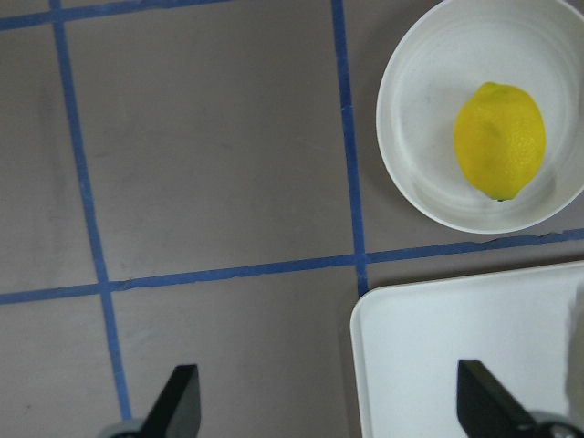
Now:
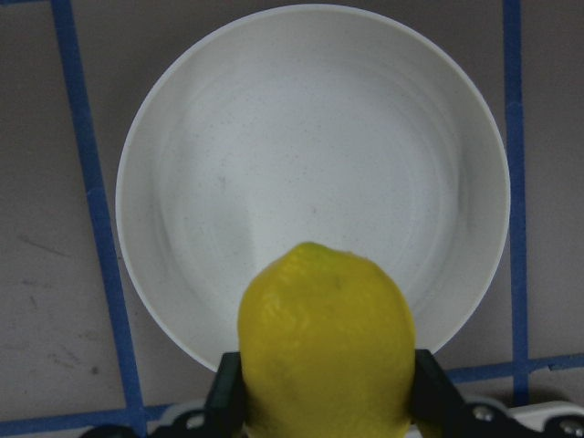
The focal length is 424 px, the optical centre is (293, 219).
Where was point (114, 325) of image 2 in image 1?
[351, 196]
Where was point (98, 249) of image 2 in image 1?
[345, 146]
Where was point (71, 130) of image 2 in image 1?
[334, 69]
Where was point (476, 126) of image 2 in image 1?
out of view
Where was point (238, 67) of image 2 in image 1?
[445, 26]
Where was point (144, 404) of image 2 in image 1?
[365, 251]
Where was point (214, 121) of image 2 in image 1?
[425, 61]
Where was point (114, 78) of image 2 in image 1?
[363, 35]
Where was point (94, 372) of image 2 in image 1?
[336, 228]
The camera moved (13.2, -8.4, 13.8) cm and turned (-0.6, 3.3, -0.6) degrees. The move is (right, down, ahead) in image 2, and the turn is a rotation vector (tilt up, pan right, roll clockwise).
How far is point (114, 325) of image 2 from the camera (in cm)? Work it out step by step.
Match in image 1: (351, 196)
Lens distortion: small
With the camera's turn undone = (351, 196) rotated by (0.6, -3.3, 0.6) degrees = (327, 192)
Parallax in x = 327 - 114 = 213 px
Pixels from centre = 327 - 293 = 34 px
Depth = (focal length × move right - pixels from centre × move ahead) / parallax = (424 × 13.2 - 34 × 13.8) / 213 = (5596.8 - 469.2) / 213 = 5127.6 / 213 = 24.1 cm
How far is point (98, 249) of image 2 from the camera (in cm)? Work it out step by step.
Match in image 1: (345, 146)
Lens distortion: small
With the camera's turn undone = (345, 146) rotated by (0.6, -3.3, 0.6) degrees = (321, 142)
Parallax in x = 321 - 98 = 223 px
Pixels from centre = 321 - 293 = 28 px
Depth = (focal length × move right - pixels from centre × move ahead) / parallax = (424 × 13.2 - 28 × 13.8) / 223 = (5596.8 - 386.4) / 223 = 5210.4 / 223 = 23.4 cm
